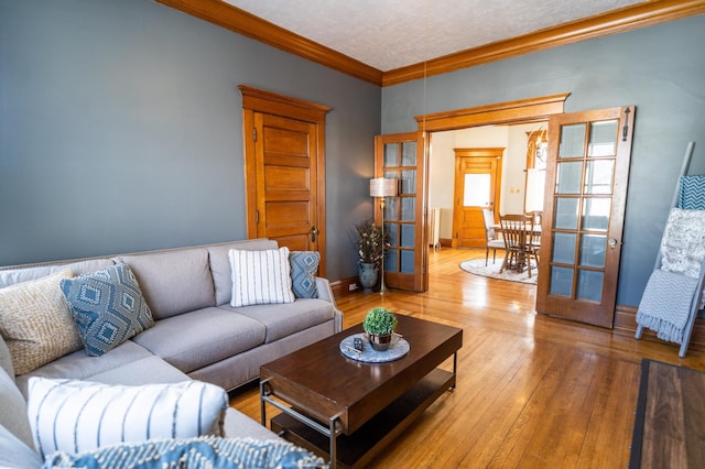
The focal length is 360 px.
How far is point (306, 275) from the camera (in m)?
3.051
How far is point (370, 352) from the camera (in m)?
1.977
